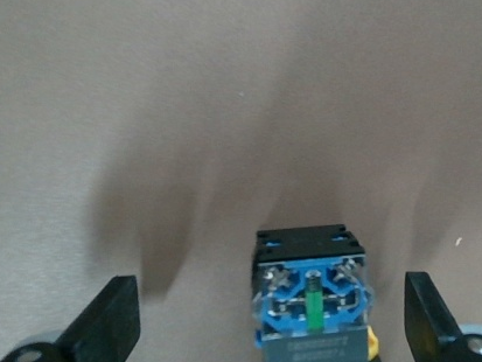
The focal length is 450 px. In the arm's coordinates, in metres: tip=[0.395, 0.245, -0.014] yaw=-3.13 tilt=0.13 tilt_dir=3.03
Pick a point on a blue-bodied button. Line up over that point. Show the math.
Blue-bodied button: at (313, 307)
Spot straight below the gripper: (274, 284)
Error right in the image ≈ 0.010 m
Error up in the image ≈ 0.007 m (as if seen from straight overhead; perspective puts the point's pixel below the landing spot)
Image right, in the arm's axes = (cos(yaw), sin(yaw)) = (cos(-3.13), sin(-3.13)) = (-1.000, -0.012)
Image up, in the arm's axes = (-sin(yaw), cos(yaw)) = (0.012, -1.000)
Move = error right * image right + error up * image up = 0.010 * (-1.000, -0.012) + 0.007 * (0.012, -1.000) = (-0.010, -0.007) m
Target = tip + move = (0.395, 0.245) + (-0.010, -0.007) = (0.385, 0.238) m
Length of the move = sqrt((-0.010)^2 + (-0.007)^2) = 0.012 m
Lined up to begin with (within 0.02 m)? 0.012 < 0.02, so yes
